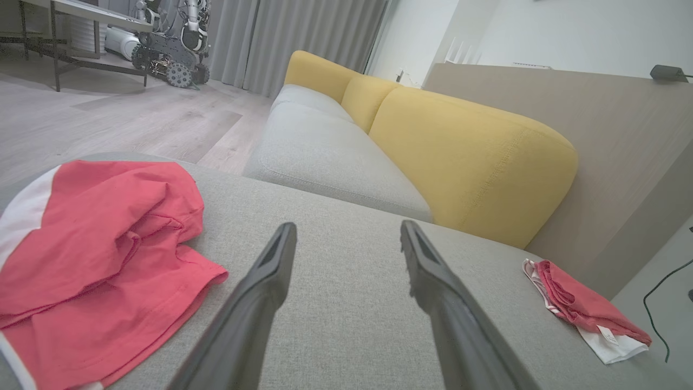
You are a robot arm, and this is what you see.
Report the depth value at the yellow upholstered backrest located at 470,162.
Judging by eye, the yellow upholstered backrest located at 470,162 is 79.2 centimetres from the camera.
Find the real distance, not the image one, between the yellow upholstered backrest located at 470,162 and the surface at 444,125.
Between the yellow upholstered backrest located at 470,162 and the surface at 444,125, the distance is 24.6 centimetres.
Which of the surface at 444,125 or the surface at 522,212 is the shorter distance from the camera?
In the depth comparison of the surface at 444,125 and the surface at 522,212, the closer one is the surface at 522,212.
What's the 3D distance the surface at 303,256 to the surface at 210,36?
A straight line from the surface at 303,256 to the surface at 210,36 would be 374.2 centimetres long.
What's the as-the-crow-flies distance from the surface at 454,87 to the surface at 634,77?
The straight-line distance between the surface at 454,87 and the surface at 634,77 is 91.0 centimetres.
Okay, how far behind the surface at 478,85 does the surface at 210,36 sit?
From the viewpoint, the surface at 210,36 is farther than the surface at 478,85 by approximately 170.4 centimetres.
